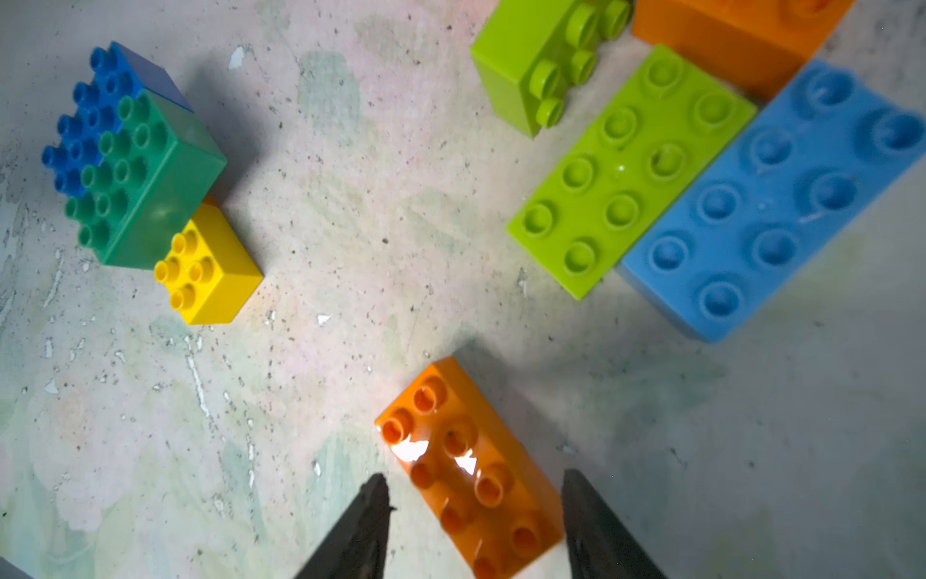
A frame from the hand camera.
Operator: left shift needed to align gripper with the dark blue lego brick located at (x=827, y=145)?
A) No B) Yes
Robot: A)
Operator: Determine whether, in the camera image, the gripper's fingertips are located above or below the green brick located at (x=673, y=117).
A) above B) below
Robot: B)
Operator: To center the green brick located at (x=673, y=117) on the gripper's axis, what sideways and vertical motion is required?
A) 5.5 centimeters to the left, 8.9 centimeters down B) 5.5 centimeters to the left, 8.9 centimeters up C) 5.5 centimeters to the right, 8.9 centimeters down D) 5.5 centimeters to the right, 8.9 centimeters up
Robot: D)
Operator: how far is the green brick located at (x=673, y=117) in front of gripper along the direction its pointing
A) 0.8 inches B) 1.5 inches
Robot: B)
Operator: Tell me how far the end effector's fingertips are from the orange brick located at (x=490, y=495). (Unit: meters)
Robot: 0.013 meters
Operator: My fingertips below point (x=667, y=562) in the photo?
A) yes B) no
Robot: B)
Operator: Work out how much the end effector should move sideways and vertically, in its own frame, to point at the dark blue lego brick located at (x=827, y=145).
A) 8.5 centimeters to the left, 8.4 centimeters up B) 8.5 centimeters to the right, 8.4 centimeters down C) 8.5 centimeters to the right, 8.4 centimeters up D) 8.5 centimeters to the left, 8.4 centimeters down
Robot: C)
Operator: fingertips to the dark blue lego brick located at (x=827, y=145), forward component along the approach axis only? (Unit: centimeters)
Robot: 2.2 centimeters
